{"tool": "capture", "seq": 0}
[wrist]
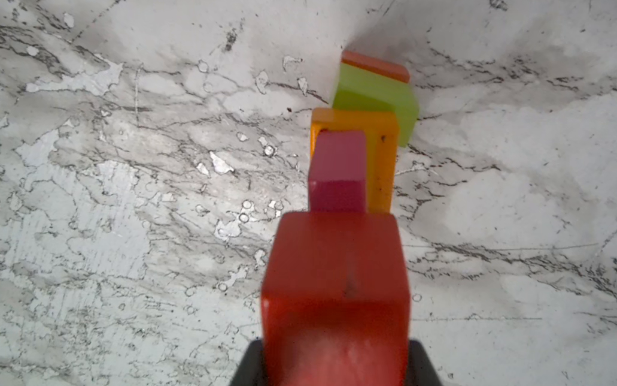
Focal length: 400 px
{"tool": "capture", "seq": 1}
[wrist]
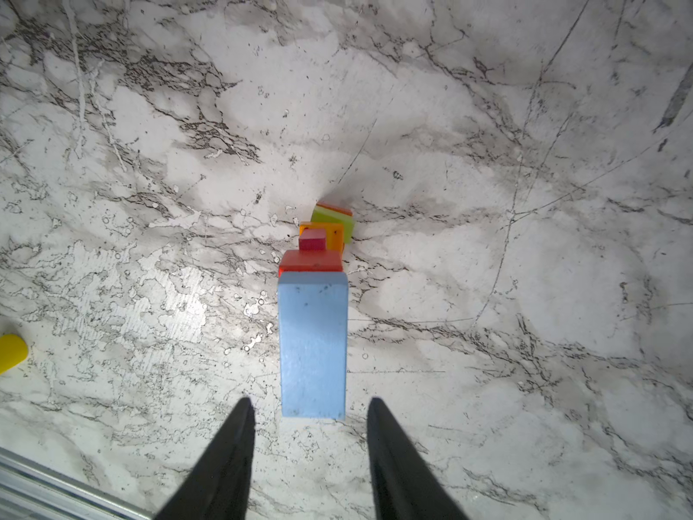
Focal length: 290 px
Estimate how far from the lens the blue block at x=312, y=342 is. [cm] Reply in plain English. It's roughly 12.2 cm from the lens.
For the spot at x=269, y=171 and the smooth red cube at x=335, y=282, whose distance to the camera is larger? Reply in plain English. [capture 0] The spot at x=269, y=171 is the farther one.
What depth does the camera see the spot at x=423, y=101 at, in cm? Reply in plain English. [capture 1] Depth: 22.7 cm.
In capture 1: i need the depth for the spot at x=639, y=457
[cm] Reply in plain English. That's 32.2 cm.
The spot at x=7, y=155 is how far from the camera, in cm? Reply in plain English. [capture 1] It's 21.1 cm away.
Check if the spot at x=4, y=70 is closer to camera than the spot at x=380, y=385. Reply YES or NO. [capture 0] NO
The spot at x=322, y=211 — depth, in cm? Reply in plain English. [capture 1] That's 20.2 cm.
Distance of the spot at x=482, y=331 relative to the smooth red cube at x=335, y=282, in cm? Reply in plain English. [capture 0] Best guess: 20.1 cm.
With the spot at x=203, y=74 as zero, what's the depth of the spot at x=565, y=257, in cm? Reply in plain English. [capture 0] Roughly 3.3 cm farther from the camera.
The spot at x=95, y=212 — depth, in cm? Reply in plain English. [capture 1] I'd say 22.8 cm.
